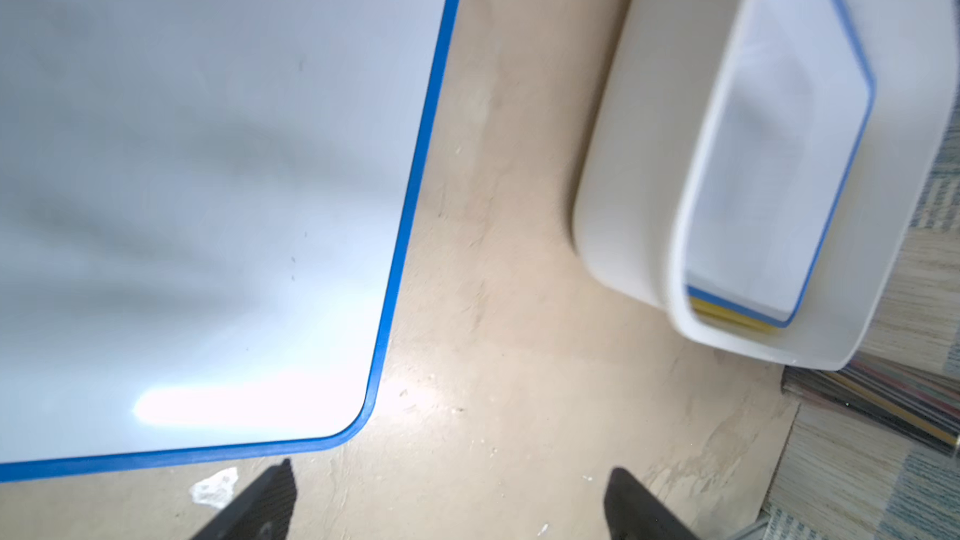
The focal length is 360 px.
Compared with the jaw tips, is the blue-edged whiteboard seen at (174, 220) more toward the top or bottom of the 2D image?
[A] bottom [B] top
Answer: B
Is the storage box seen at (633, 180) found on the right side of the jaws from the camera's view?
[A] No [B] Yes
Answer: B
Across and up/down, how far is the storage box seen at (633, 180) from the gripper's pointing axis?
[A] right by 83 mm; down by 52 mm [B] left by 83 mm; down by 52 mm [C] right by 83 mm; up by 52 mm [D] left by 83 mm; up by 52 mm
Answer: C
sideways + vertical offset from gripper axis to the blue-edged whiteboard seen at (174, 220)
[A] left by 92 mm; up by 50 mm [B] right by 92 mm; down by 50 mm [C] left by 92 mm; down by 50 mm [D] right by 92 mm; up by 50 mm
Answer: A
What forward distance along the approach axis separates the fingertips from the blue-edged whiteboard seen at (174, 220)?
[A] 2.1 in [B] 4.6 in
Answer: A
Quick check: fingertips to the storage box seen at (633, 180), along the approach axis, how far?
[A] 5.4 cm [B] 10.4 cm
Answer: B
